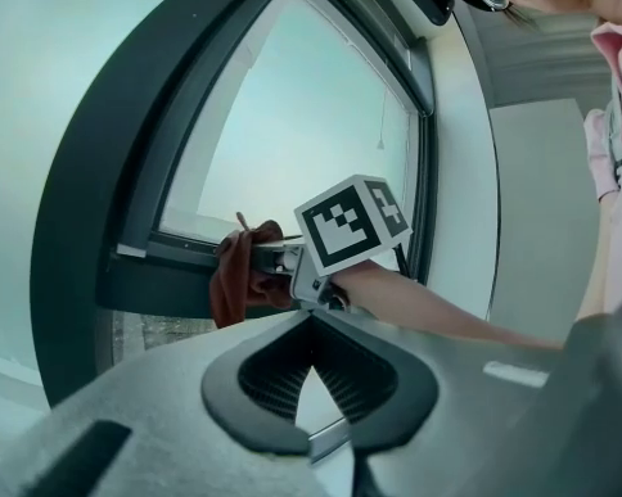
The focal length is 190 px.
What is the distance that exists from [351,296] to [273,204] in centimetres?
25.2

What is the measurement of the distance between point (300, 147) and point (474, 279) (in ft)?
2.469

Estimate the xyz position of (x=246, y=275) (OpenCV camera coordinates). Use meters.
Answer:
(-0.072, 0.031, 0.212)

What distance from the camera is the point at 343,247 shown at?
5.94 inches

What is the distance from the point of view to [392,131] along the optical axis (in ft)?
2.128

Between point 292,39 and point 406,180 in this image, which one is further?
point 406,180

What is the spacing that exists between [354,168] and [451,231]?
50.0 centimetres

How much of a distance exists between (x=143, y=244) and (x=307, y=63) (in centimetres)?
53.0

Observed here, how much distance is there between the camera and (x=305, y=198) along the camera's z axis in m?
0.417

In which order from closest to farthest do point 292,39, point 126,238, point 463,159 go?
point 126,238 < point 292,39 < point 463,159

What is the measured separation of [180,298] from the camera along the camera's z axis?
22.5cm

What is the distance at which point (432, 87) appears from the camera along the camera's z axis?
0.714 m

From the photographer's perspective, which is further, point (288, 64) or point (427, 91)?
point (427, 91)

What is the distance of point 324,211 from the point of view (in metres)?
0.154

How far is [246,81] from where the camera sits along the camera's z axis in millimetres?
281

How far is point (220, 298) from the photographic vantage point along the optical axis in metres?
0.200

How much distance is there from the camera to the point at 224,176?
29.9 cm

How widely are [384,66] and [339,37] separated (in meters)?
0.199

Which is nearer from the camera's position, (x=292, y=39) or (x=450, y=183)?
(x=292, y=39)

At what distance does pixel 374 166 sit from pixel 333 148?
201 millimetres

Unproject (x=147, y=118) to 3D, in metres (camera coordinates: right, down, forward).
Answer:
(-0.169, -0.126, 0.134)

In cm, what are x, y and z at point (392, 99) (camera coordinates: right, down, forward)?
(35.3, -61.4, 63.9)

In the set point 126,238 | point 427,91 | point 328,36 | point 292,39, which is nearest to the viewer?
point 126,238
